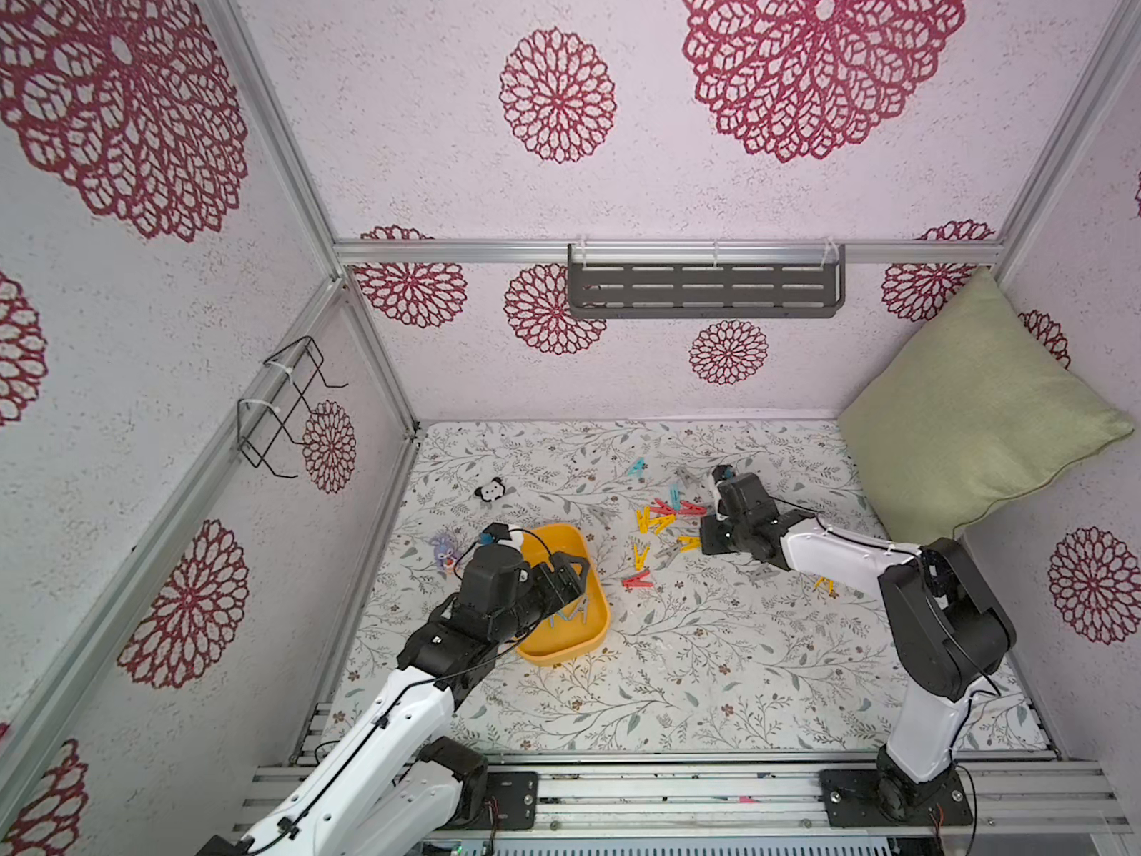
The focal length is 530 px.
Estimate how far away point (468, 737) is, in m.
0.815
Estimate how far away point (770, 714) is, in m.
0.836
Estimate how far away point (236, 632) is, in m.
0.746
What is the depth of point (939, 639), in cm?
49.4
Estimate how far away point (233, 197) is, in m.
0.736
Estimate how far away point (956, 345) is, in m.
0.930
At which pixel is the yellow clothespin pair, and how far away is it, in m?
(646, 522), 1.051 m
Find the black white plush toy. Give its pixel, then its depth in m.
(490, 492), 1.089 m
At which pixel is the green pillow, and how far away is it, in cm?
(978, 410), 86.5 cm
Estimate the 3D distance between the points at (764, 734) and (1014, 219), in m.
0.953
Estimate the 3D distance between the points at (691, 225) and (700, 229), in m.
0.017
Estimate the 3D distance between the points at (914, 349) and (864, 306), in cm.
12.9
